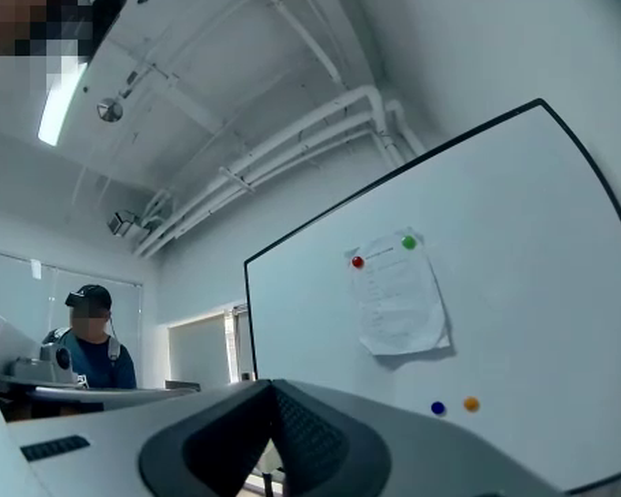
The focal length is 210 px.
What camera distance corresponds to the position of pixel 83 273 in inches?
63.76

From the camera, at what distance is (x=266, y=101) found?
1.882 metres

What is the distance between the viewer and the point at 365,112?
4.879ft

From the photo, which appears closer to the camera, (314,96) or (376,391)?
(376,391)

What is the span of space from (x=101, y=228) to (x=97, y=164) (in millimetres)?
882

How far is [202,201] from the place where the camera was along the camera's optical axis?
2.030 metres

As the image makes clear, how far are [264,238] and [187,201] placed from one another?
100.0 centimetres

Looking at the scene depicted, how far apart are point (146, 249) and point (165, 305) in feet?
2.812

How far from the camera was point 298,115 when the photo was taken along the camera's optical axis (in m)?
2.023

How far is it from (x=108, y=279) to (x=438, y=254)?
10.574 ft

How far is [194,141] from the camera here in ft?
6.749

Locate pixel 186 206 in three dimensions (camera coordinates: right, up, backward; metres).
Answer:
(-1.257, 0.473, -1.904)

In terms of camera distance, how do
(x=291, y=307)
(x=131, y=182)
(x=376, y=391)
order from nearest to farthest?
1. (x=376, y=391)
2. (x=291, y=307)
3. (x=131, y=182)

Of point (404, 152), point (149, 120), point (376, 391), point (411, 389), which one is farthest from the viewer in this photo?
point (149, 120)

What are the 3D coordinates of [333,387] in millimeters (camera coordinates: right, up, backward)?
(81, -394, -520)

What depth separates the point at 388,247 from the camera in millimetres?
549

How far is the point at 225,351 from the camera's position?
182.6 centimetres

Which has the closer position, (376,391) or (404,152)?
(376,391)

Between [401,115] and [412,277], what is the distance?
153.5cm

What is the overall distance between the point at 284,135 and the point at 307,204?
582 mm

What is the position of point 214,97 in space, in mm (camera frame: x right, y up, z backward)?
(-862, 1543, -1735)

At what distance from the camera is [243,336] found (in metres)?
1.873

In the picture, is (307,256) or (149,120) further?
(149,120)
